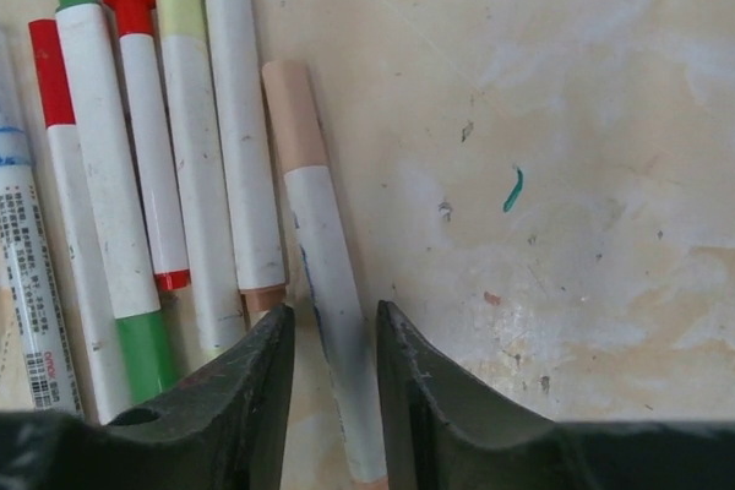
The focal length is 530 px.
the tan cap at <286, 72> long side (centimetres) ... 3.1
the tan cap at <286, 72> distance from viewpoint (centimetres) ... 14.9
width (the tan cap at <286, 72>) (centimetres) ... 1.3
